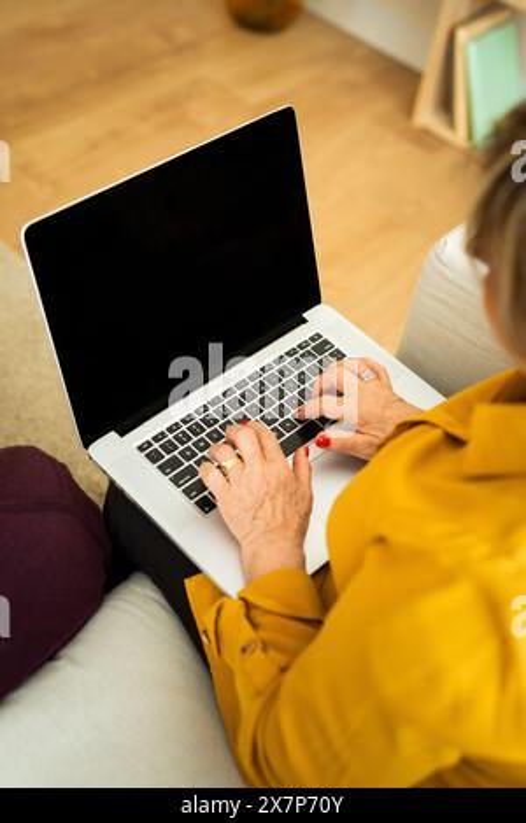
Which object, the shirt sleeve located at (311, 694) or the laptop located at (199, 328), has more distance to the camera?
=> The laptop
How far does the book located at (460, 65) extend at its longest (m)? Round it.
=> Around 0.22 m
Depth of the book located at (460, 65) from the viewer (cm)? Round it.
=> Around 206 cm
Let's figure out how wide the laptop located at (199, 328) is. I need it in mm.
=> Around 343 mm
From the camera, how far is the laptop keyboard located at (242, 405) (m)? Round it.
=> Around 1.18 m
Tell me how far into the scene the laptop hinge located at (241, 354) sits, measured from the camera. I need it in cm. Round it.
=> Around 122 cm
